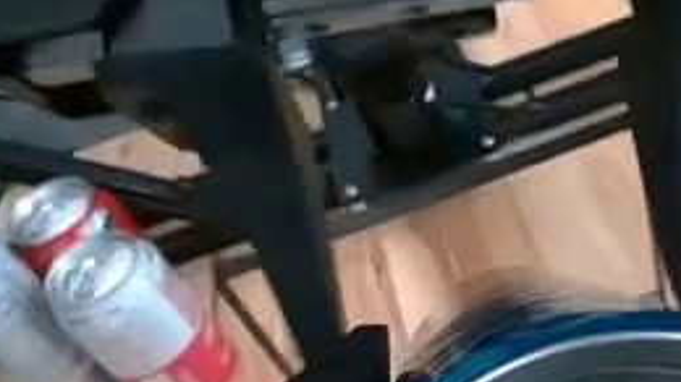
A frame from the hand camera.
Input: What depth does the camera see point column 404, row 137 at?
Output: roughly 63.9 centimeters
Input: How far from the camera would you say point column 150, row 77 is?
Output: roughly 15.3 centimeters
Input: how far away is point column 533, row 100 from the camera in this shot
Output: roughly 65.2 centimeters
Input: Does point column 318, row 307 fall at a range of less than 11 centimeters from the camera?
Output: no
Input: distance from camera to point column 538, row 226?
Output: roughly 57.9 centimeters
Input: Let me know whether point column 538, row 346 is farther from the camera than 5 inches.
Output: no
